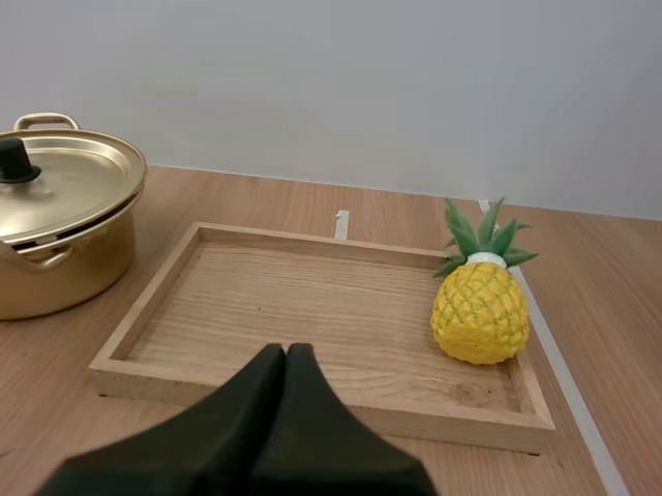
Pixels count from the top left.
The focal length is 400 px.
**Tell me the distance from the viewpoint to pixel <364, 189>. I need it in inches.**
19.1 in.

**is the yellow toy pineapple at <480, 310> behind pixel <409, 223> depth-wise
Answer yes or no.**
no

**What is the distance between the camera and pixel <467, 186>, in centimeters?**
47.5 cm, roughly.

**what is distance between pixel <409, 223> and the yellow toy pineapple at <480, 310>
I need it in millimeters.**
roughly 202 mm

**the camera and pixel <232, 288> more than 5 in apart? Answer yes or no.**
yes

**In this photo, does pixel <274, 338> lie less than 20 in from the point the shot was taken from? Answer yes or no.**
yes

